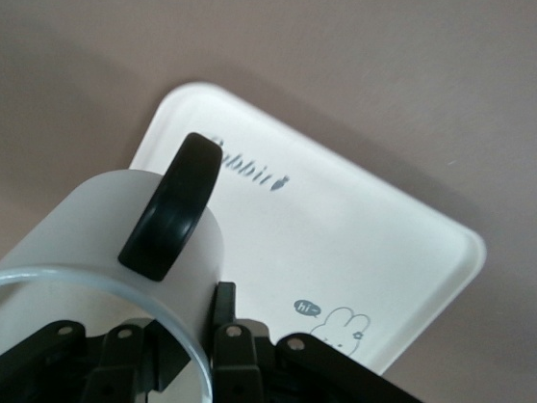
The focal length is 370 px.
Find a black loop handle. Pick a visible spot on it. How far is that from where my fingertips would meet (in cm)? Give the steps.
Where the fingertips would meet: pixel (208, 316), depth ~ 16.4 cm
Black loop handle: pixel (167, 222), depth ~ 10.1 cm
Ahead = object depth - fingertip depth = 10.1 - 16.4 = -6.3 cm
Right of the fingertips ~ -0.7 cm
Down from the fingertips ~ -5.0 cm
Straight-line distance = sqrt(ahead**2 + right**2 + down**2) = sqrt((-6.3)**2 + (-0.7)**2 + (-5.0)**2) = 8.1 cm
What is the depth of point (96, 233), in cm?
11.8
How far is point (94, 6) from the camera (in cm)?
25.6
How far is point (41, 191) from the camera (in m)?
0.304
